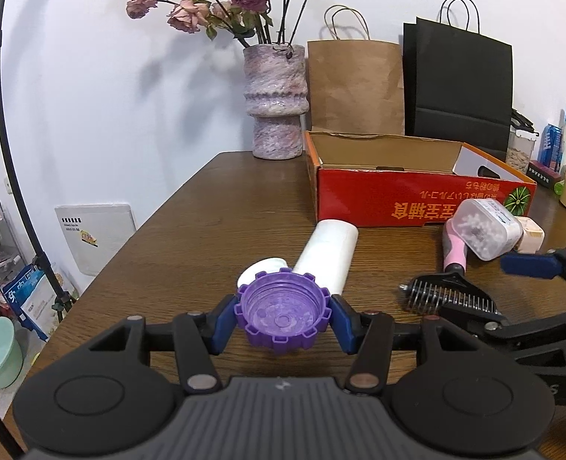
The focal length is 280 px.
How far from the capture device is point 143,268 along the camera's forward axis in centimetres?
25.9

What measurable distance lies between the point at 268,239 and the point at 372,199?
122 mm

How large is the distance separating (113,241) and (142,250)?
29.10 inches

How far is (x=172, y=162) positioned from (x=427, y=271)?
0.693 meters

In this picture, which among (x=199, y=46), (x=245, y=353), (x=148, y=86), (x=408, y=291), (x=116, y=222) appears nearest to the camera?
(x=245, y=353)

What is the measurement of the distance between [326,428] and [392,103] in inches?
23.76

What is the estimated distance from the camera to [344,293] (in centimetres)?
22.3

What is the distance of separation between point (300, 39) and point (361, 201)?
0.470 meters

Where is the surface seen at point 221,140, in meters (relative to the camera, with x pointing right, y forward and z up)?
(-0.158, 0.674, 0.230)

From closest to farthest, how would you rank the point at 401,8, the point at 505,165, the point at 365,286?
the point at 365,286, the point at 505,165, the point at 401,8

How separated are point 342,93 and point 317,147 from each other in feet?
0.517

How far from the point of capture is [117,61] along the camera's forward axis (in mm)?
574

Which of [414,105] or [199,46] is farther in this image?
[199,46]

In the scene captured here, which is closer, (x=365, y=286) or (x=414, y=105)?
(x=365, y=286)

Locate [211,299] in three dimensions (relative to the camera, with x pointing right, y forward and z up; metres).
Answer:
(-0.060, 0.222, -0.058)

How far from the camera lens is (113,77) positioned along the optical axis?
0.596 m

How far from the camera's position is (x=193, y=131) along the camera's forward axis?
2.192 ft

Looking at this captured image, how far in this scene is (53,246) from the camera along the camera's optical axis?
3.139ft

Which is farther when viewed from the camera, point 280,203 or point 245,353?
point 280,203

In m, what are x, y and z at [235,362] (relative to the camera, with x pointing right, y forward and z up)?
(-0.032, 0.168, -0.088)

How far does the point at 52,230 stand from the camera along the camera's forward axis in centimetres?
91.1

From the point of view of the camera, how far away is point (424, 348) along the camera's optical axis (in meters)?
0.074

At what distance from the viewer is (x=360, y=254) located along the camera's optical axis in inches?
10.60
